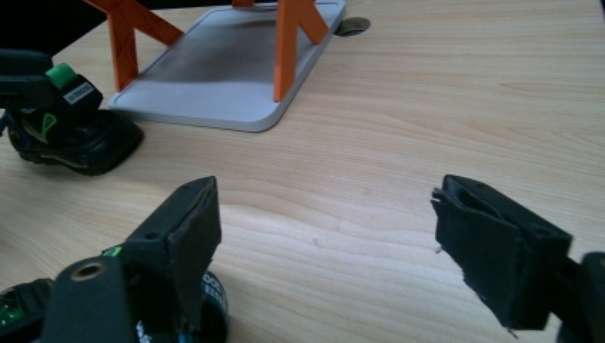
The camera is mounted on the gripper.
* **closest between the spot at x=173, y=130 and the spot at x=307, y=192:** spot at x=307, y=192
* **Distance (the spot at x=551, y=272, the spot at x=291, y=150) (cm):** 22.2
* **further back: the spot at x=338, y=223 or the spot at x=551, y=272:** spot at x=338, y=223
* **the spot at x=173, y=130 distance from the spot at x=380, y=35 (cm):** 26.2
